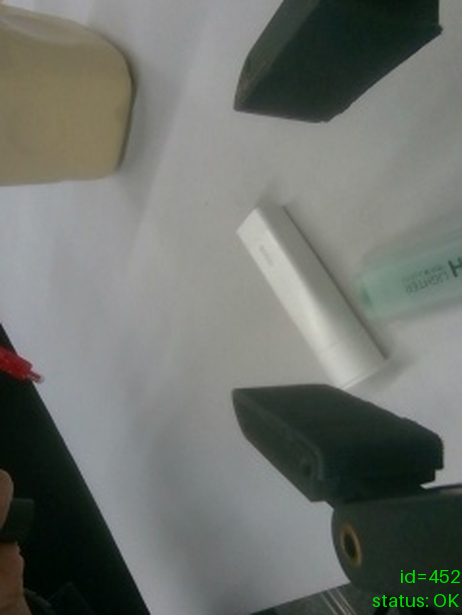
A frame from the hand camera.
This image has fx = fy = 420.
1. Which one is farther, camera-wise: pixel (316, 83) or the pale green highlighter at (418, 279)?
The pale green highlighter at (418, 279).
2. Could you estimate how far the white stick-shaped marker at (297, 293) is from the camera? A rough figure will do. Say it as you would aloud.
Eighteen centimetres.
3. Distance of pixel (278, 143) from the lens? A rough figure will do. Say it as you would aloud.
Nineteen centimetres.
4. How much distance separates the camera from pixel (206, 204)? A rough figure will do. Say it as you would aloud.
Twenty-four centimetres.
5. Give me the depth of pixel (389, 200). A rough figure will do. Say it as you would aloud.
Seventeen centimetres.
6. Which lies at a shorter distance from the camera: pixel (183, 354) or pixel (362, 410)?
Pixel (362, 410).
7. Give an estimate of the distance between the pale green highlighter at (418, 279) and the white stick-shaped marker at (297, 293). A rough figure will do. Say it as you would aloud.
Five centimetres.
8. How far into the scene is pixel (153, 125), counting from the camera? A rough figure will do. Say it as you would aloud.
Twenty-five centimetres.
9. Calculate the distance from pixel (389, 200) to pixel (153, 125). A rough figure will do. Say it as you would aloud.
Sixteen centimetres.
